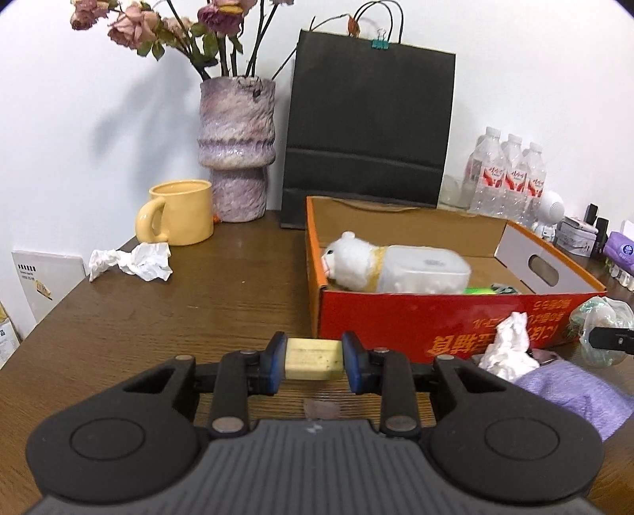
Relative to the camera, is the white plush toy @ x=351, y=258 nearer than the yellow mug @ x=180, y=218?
Yep.

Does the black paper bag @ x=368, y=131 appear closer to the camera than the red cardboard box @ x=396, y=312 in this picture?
Nope.

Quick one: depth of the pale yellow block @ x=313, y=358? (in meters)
About 0.128 meters.

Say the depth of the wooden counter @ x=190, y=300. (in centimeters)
About 27.9 centimeters.

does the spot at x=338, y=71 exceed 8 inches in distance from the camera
Yep.

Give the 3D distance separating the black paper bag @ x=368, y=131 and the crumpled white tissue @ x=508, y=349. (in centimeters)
About 36.5 centimeters.

